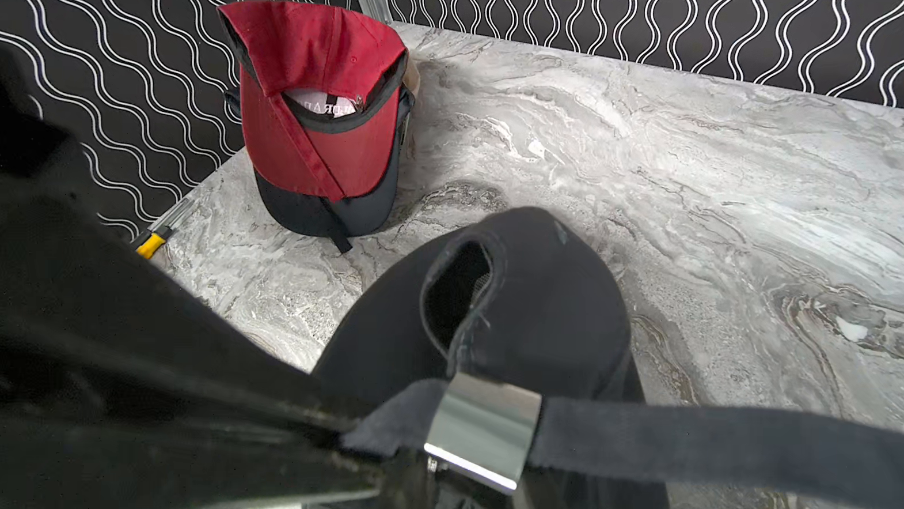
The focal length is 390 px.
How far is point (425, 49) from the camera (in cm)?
74.6
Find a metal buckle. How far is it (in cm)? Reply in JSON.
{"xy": [485, 420], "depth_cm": 7.4}
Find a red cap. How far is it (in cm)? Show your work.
Position in the image: (323, 48)
Endpoints: (292, 191), (315, 4)
Span in pixels = √((315 − 292)² + (191 − 4)²) = 188 px
True span ≈ 21.6 cm
Depth = focal length × true span ÷ span in pixels = 390 × 21.6 ÷ 188 = 44.8 cm
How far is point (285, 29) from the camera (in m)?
0.455
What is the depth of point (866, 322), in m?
0.338
